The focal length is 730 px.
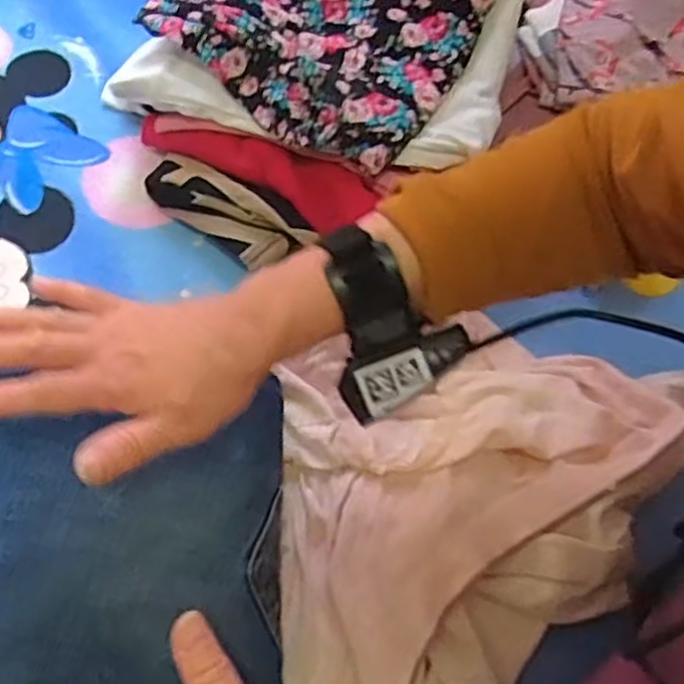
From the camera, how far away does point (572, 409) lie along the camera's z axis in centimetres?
52.9

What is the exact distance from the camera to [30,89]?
0.602 metres

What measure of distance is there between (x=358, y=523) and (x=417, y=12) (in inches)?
15.11

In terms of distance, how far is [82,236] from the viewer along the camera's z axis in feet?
1.848

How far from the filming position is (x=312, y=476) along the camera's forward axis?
0.508 metres

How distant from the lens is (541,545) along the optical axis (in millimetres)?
491

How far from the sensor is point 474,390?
53.1cm

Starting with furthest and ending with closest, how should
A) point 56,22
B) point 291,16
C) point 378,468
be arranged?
point 56,22 > point 291,16 > point 378,468

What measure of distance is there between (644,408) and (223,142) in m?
0.341

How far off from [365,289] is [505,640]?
0.235m

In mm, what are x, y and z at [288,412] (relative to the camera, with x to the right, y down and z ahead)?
(-39, 45, 523)

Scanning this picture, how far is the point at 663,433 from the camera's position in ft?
1.684

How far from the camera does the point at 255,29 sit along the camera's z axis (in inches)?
20.39

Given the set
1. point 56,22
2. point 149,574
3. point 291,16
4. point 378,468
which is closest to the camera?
point 149,574

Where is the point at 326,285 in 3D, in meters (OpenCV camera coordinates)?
(-0.009, -0.031, 0.384)

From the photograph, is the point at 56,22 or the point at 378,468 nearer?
the point at 378,468

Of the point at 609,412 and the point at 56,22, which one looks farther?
the point at 56,22

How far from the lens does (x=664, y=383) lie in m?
0.539

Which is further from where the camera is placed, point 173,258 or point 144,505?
point 173,258

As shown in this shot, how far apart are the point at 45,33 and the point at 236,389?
46.2 cm

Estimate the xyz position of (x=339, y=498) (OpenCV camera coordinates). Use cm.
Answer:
(-0.5, 9.6, 50.2)

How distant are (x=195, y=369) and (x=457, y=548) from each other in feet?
0.663

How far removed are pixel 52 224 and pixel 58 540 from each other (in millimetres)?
254
